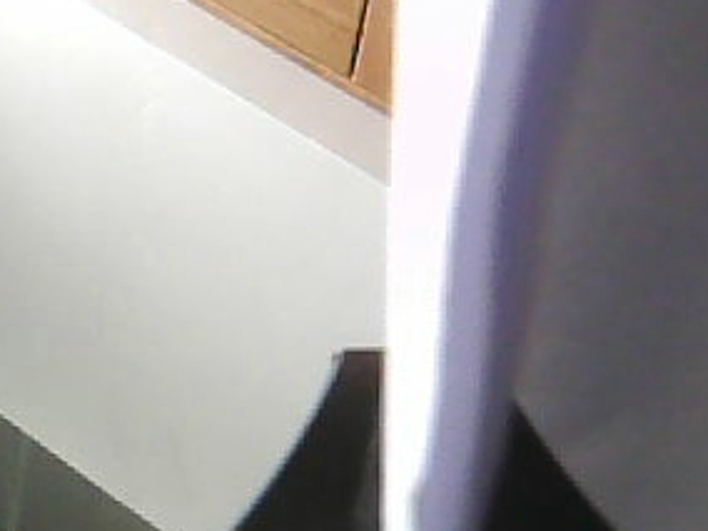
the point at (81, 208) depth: 131 centimeters
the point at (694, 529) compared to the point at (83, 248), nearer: The point at (694, 529)
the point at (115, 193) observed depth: 125 centimeters
